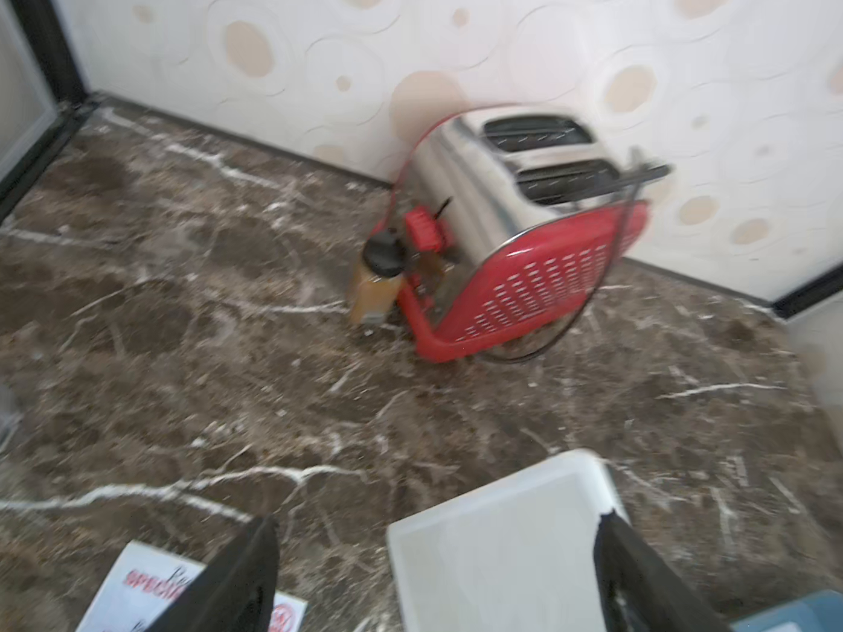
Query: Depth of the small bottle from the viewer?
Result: 38.8 cm
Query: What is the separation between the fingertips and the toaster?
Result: 28.7 cm
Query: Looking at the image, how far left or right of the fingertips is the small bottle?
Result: 5.5 cm left
